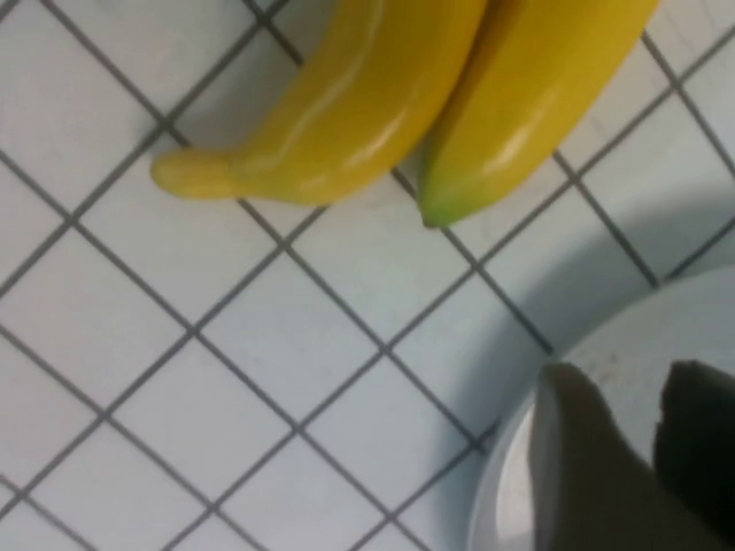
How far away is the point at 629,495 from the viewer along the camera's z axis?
0.201ft

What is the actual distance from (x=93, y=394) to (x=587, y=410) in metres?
0.175

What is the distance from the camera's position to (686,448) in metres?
0.085

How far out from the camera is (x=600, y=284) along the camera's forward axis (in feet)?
0.772

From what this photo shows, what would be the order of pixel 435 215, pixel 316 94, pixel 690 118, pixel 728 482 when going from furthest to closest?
1. pixel 690 118
2. pixel 435 215
3. pixel 316 94
4. pixel 728 482

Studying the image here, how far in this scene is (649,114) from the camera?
224 mm

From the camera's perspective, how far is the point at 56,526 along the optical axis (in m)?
0.234

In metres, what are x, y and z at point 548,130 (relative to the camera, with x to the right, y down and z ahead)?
(0.049, -0.043, 0.187)

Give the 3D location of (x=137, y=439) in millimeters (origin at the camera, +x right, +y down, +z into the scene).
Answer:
(-74, 49, 229)

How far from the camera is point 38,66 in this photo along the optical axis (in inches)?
7.64

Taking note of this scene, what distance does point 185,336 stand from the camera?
0.728ft

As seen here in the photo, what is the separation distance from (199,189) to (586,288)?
0.130 m

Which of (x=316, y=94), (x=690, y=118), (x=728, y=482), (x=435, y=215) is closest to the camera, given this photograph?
(x=728, y=482)

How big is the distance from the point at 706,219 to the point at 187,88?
0.567 feet

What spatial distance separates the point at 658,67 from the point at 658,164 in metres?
0.030

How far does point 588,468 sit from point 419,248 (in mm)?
156

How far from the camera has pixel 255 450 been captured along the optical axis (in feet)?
0.775

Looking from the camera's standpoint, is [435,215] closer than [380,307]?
Yes

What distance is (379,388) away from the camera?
0.236 m

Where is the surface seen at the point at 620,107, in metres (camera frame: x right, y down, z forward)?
(0.081, -0.058, 0.222)

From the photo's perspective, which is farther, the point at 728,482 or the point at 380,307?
the point at 380,307

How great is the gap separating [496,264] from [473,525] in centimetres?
9.4

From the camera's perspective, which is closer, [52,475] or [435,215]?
[435,215]
